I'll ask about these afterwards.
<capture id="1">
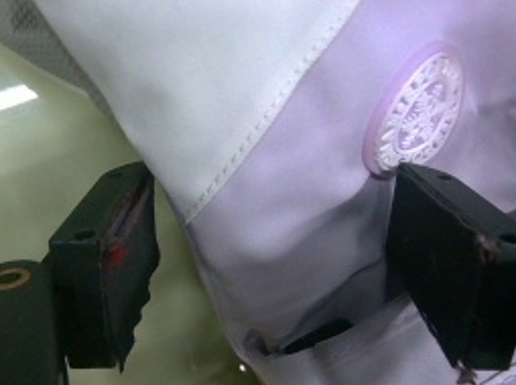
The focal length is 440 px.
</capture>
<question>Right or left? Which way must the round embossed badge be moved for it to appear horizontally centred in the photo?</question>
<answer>Left</answer>
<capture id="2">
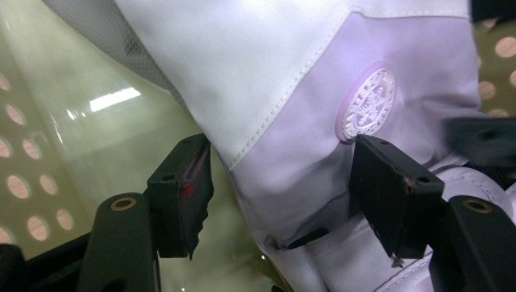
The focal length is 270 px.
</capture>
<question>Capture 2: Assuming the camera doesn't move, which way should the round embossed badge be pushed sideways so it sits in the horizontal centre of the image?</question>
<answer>Left</answer>
